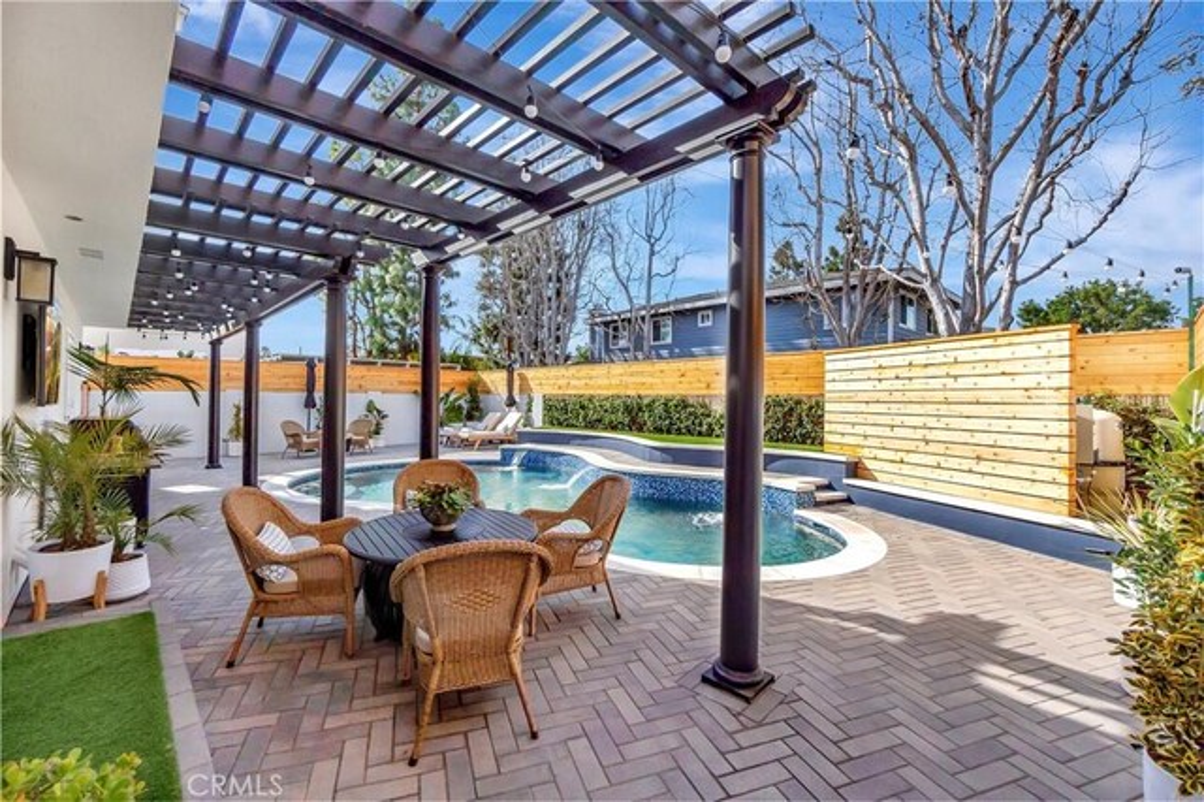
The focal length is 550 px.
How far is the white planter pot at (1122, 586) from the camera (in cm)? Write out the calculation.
Opposite edges: (1121, 566), (1126, 608)
True size ≈ 30.3 cm
Size in the image = √((1126 − 1121)² + (608 − 566)²) = 42 px
Distance from the camera = focal length × true size ÷ size in the image = 550 × 30.3 ÷ 42 = 396.8 cm
